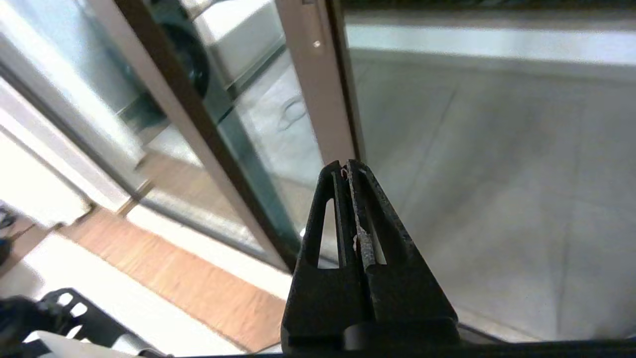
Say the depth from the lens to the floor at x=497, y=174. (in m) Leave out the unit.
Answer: 1.49
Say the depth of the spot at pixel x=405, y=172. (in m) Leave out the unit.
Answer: 1.63
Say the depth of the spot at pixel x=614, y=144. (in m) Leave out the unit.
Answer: 1.45
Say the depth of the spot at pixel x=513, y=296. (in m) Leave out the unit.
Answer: 1.13
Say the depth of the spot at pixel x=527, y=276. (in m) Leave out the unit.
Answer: 1.16
